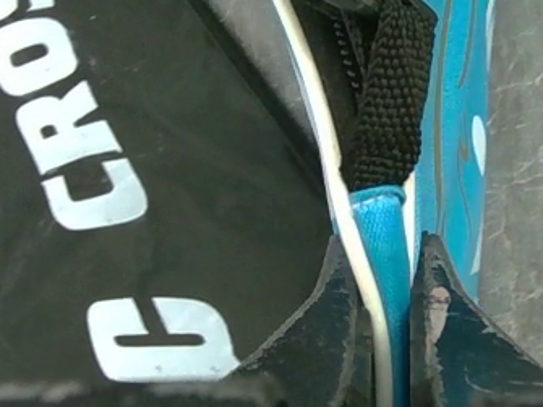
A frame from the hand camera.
What distance separates pixel [156, 195] from pixel [367, 159]? In cm, please. Round it.
Answer:
28 centimetres
Taking 70 centimetres as the threshold, is pixel [308, 269] beyond it from the camera? (Y/N)
Answer:
N
Estimate the camera's range to pixel [367, 159]. In cm, please. Round it.
Answer:
11 centimetres
